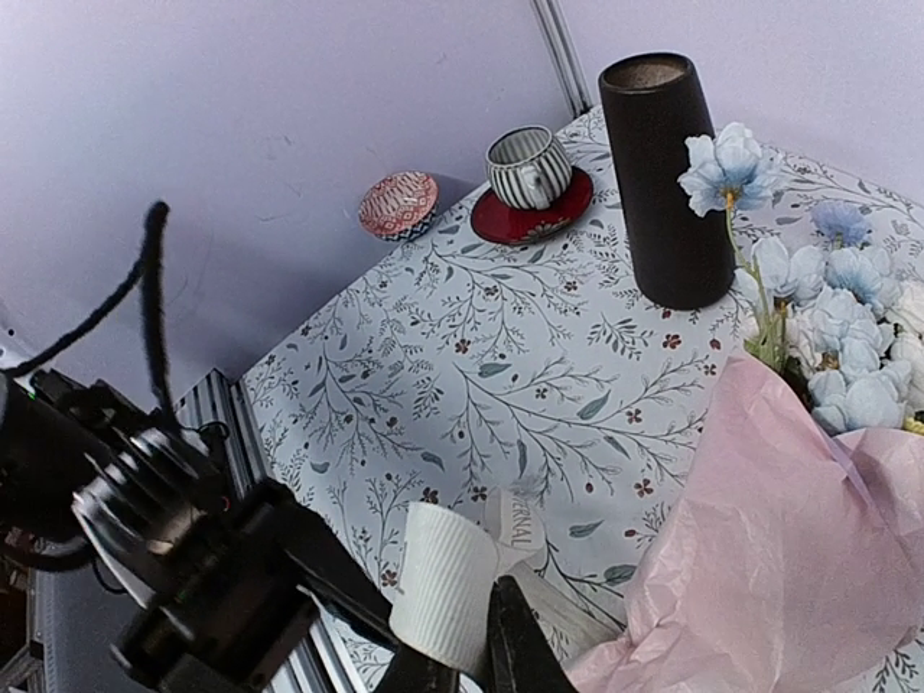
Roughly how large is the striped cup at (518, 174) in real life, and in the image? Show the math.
True span ≈ 9.5 cm
Opposite edges: (492, 188), (565, 151)
Apparent span = √((565 - 492)² + (188 - 151)²) = 82 px
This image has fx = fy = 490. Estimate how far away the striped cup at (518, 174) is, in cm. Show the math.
Depth = focal length × true span / apparent span = 490 × 9.5 / 82 = 56.8 cm
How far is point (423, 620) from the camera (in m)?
0.072
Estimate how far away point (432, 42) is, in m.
0.600
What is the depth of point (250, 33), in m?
0.478
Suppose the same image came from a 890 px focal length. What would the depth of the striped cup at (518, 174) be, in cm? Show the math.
Depth = focal length × true span / apparent span = 890 × 9.5 / 82 = 103.1 cm
